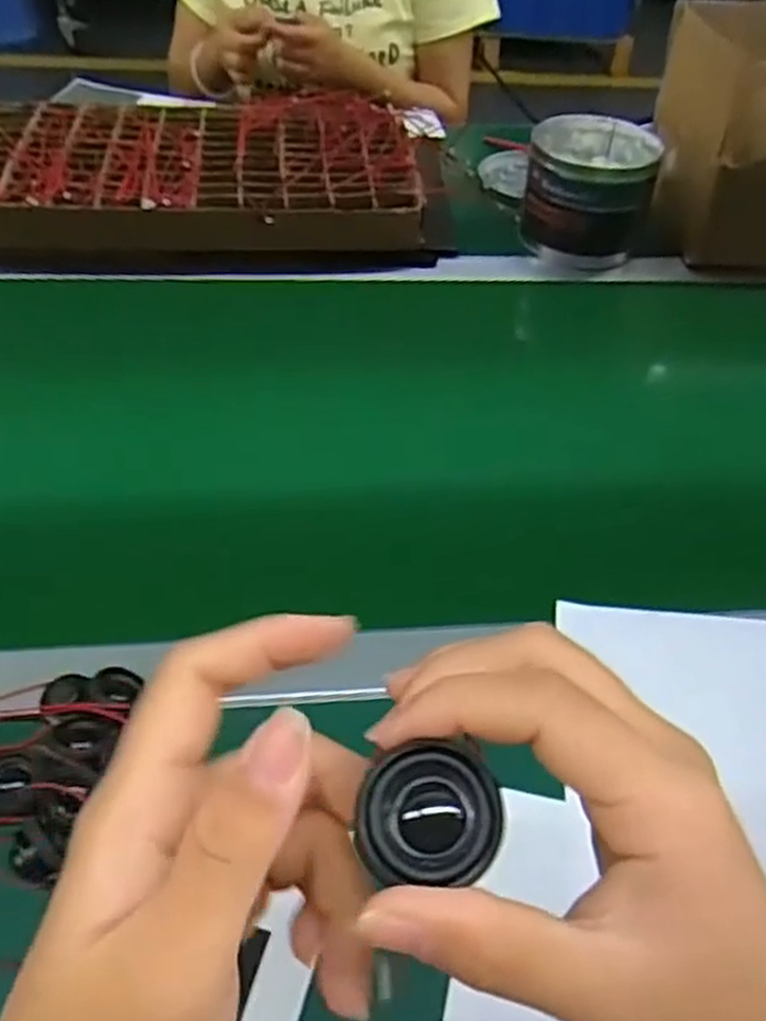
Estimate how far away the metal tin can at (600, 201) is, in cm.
82.9
